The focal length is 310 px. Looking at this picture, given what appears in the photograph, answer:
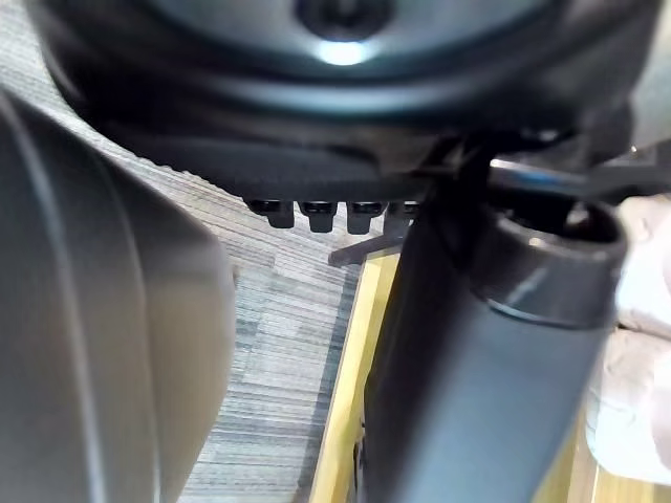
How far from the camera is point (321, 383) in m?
0.54

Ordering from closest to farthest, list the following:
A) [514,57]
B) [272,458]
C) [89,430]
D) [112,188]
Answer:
[514,57]
[89,430]
[112,188]
[272,458]

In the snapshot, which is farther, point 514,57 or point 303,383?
point 303,383

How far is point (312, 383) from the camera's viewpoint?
21.19 inches

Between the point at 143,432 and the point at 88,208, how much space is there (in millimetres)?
77

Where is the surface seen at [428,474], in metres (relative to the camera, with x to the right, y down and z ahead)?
(0.013, 0.034, 0.050)

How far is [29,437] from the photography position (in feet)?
0.22

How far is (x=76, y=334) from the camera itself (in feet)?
0.28

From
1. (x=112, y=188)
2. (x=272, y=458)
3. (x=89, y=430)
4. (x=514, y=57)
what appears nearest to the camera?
(x=514, y=57)

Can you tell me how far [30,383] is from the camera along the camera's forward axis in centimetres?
7.0

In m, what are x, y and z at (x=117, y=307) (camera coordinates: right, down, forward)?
(-0.075, 0.013, 0.101)

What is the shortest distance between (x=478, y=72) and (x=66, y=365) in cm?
11.0

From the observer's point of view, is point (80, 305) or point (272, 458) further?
point (272, 458)

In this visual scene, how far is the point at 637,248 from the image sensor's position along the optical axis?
15.1 centimetres

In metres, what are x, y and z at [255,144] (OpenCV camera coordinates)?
(-0.014, -0.019, 0.047)

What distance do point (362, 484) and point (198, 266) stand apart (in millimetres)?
128

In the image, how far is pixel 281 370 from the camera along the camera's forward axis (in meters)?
0.52

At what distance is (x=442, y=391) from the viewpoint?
4.6 centimetres

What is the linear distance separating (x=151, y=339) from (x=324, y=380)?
0.47 metres

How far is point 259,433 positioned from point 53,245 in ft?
1.66

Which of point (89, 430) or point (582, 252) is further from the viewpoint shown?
point (89, 430)

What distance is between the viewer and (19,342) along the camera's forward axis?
0.07 metres

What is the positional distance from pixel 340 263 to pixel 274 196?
0.47 meters
